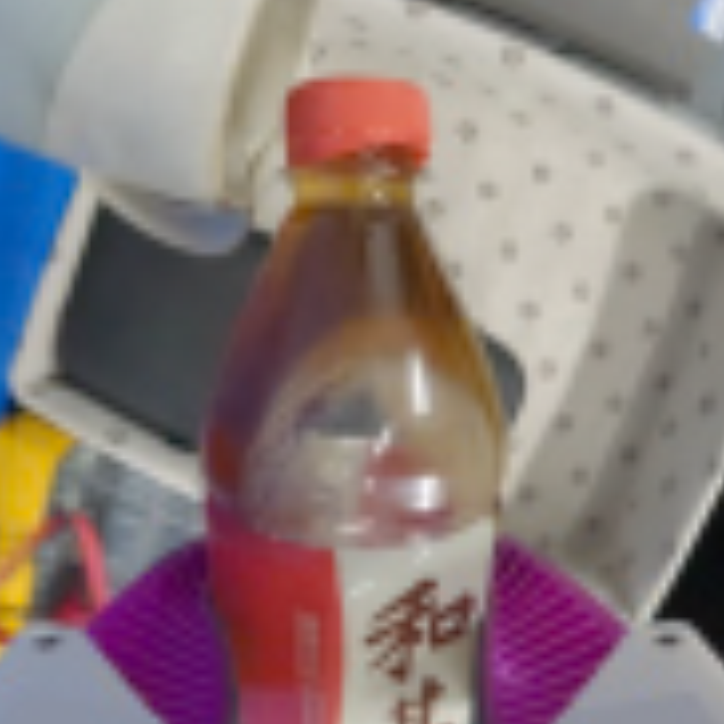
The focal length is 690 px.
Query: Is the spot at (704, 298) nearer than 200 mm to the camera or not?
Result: nope
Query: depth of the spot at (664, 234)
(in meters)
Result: 0.373 m
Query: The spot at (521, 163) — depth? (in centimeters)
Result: 36.7 cm
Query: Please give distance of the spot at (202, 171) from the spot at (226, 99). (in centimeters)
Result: 1.7 cm
